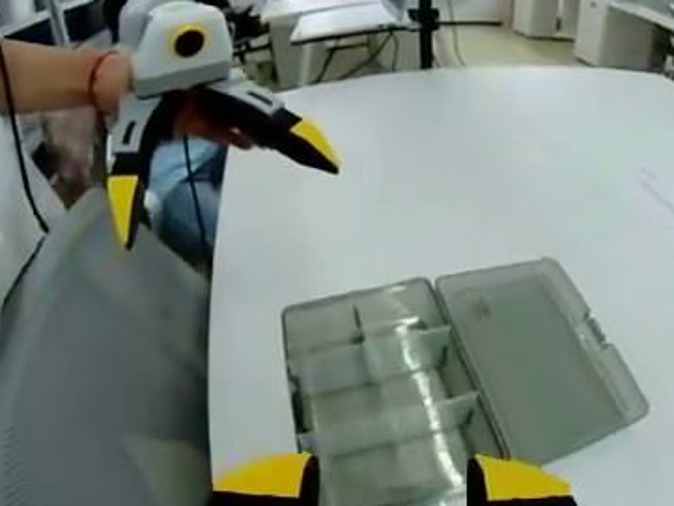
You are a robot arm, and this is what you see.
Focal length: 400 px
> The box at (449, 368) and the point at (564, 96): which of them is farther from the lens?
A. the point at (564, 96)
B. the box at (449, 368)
A.
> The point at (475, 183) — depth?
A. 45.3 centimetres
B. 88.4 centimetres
A.
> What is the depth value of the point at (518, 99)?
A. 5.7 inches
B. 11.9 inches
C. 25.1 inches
C.
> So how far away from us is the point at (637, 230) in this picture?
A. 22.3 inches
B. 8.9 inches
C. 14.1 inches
C.
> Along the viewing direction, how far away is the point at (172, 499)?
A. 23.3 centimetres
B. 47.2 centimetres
A.
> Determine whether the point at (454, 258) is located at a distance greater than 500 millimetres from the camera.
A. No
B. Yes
A.
